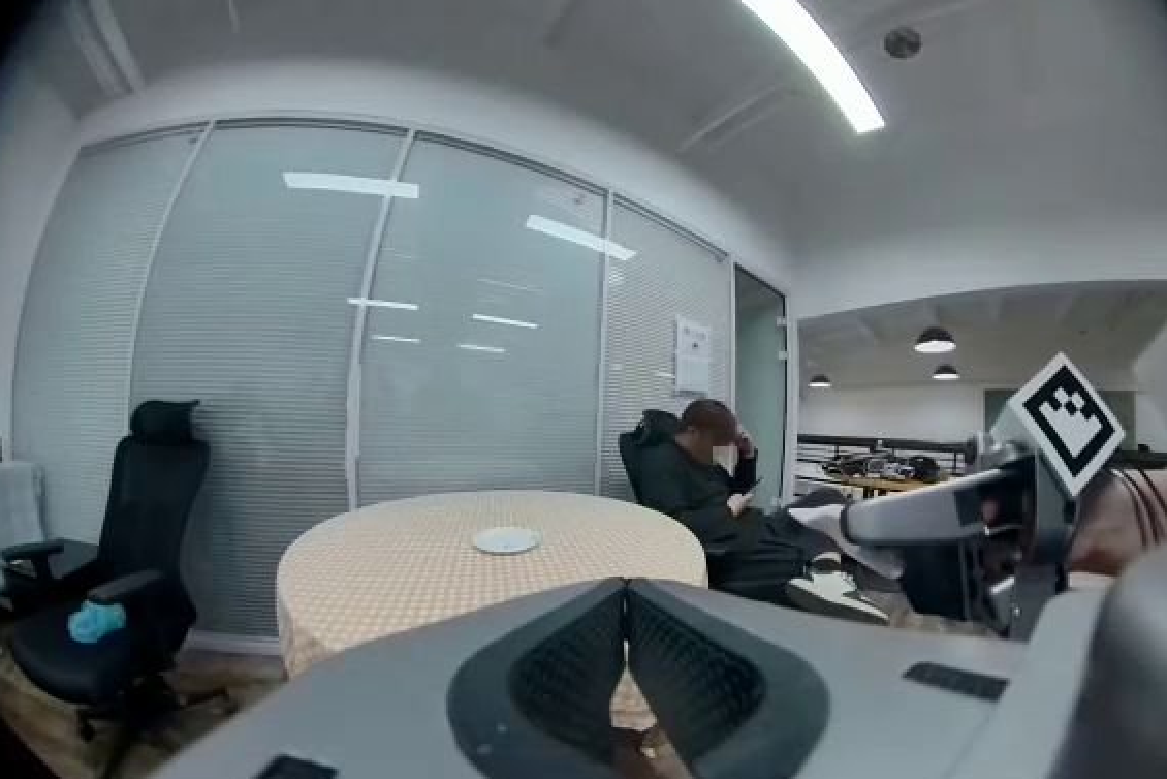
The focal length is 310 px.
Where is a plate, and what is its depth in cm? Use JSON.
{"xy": [505, 544], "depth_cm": 64.8}
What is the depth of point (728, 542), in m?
1.021
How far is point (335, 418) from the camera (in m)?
0.942
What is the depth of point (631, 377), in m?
1.672
